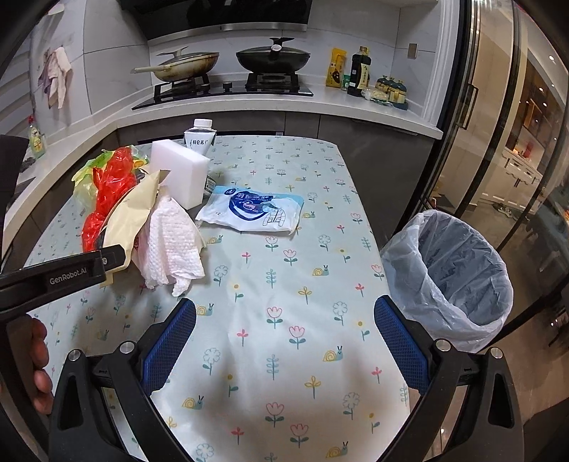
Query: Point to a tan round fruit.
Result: Tan round fruit not visible
